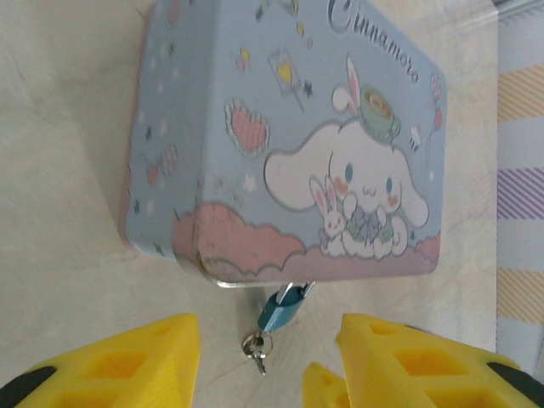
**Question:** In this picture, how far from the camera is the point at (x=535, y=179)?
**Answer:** 0.562 metres.

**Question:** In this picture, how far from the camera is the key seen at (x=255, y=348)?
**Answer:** 0.206 metres.

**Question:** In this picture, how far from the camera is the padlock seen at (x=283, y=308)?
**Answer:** 0.182 metres.

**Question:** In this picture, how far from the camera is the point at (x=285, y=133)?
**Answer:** 0.118 metres.

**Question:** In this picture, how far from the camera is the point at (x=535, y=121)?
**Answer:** 0.564 metres.

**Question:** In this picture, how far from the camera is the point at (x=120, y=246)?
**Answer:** 0.153 metres.

